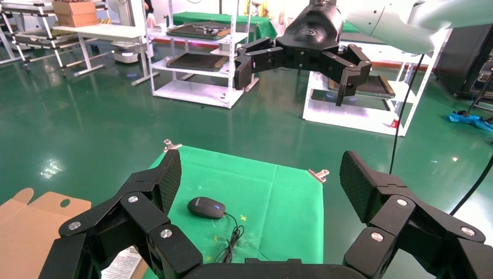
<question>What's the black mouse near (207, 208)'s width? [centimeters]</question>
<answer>Roughly 5.1 centimeters.</answer>
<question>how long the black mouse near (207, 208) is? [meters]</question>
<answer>It's 0.099 meters long.</answer>
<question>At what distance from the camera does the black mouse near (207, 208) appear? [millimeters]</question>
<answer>Depth: 673 millimeters.</answer>
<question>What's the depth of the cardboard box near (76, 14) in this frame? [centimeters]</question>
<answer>Around 280.2 centimeters.</answer>
